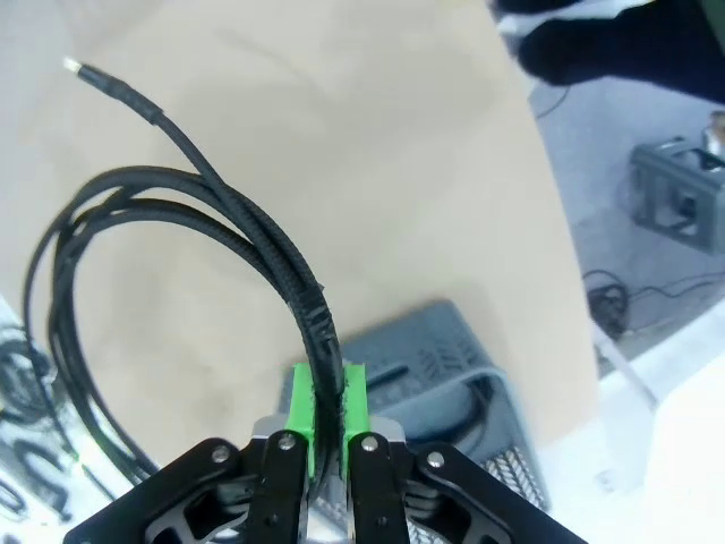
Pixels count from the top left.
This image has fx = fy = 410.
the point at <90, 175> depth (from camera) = 12.4in
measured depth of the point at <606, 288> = 56.2in
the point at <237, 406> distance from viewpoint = 17.7in
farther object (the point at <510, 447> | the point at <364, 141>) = the point at <510, 447>
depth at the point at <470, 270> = 15.4in
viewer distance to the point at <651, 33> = 17.3in
